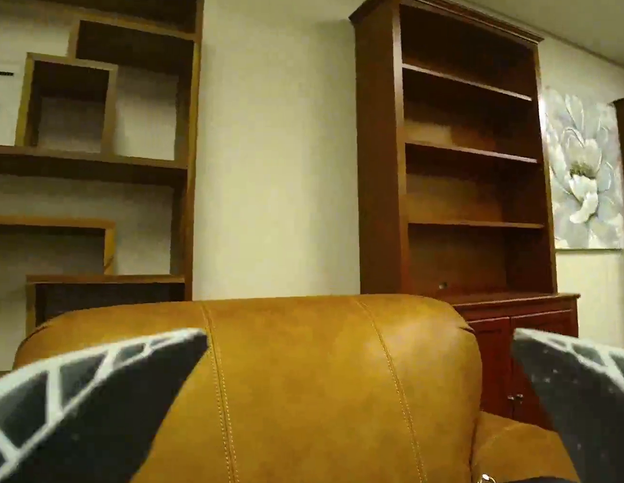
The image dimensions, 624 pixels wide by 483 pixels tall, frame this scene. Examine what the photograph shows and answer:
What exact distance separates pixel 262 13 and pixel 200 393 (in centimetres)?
173.0

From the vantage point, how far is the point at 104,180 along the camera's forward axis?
5.258 feet

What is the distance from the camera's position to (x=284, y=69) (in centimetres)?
194.7

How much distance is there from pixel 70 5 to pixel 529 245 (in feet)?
7.394

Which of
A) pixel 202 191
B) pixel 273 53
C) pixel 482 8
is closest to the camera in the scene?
pixel 202 191

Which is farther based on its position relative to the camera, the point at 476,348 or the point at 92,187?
the point at 92,187

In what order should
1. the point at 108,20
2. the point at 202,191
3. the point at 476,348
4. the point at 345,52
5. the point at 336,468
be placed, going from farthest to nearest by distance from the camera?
1. the point at 345,52
2. the point at 202,191
3. the point at 108,20
4. the point at 476,348
5. the point at 336,468

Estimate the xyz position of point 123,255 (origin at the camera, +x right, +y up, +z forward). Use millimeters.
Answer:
(-662, -55, 1652)

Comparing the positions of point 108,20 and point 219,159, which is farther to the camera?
point 219,159

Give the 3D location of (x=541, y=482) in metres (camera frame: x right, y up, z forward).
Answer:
(0.214, -0.234, 0.413)

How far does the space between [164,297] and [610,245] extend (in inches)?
108.03

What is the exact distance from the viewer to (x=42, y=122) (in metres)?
1.572

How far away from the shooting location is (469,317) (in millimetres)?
1728

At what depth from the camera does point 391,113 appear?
1.807 meters

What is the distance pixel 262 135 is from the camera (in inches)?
74.17

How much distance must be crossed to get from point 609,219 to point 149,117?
2.825m

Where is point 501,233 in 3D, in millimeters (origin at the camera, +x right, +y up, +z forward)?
(994, 30, 2366)

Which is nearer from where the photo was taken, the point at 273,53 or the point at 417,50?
the point at 273,53

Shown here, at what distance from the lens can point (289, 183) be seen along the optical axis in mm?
1919

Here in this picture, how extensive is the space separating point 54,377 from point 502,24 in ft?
7.957

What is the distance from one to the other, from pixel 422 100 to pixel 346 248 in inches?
32.48

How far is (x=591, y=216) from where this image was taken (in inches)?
108.18

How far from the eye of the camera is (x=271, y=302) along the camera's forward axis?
0.840m
